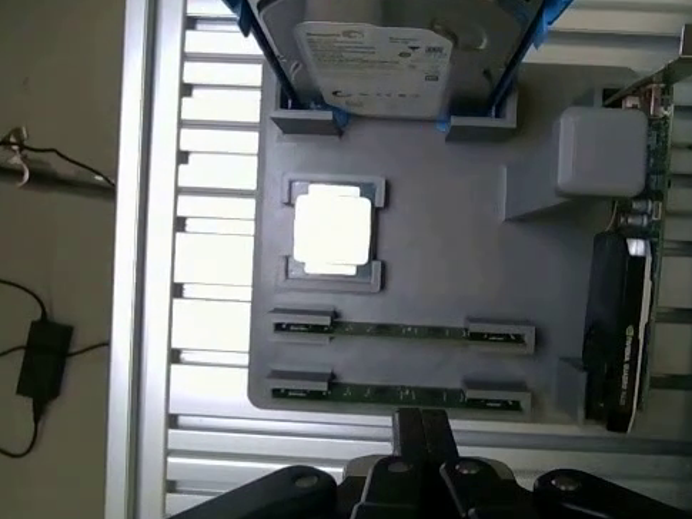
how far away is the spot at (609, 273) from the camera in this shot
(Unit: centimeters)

25.7

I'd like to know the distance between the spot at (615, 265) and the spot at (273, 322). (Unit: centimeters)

17.4

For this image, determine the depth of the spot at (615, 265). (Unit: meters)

0.251

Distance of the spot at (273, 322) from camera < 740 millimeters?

Yes

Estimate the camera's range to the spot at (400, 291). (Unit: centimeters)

32.0

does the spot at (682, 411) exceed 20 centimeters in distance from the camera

Yes

